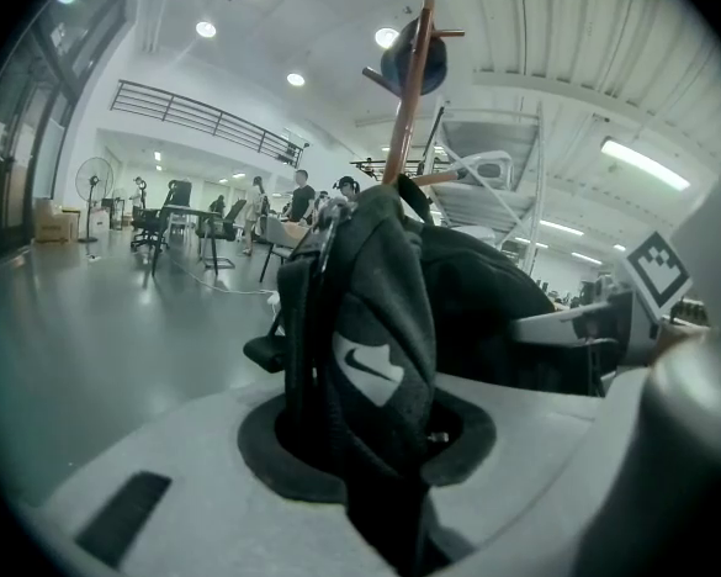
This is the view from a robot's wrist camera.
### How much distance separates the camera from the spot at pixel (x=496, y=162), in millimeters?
662

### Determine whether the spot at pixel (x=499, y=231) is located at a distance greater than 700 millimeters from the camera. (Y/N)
Y

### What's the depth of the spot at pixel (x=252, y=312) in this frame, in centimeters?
146.8

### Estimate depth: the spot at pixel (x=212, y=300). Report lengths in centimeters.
145.8

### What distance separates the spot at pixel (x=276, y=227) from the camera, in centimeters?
174.8

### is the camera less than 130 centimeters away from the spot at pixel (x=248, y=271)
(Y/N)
N

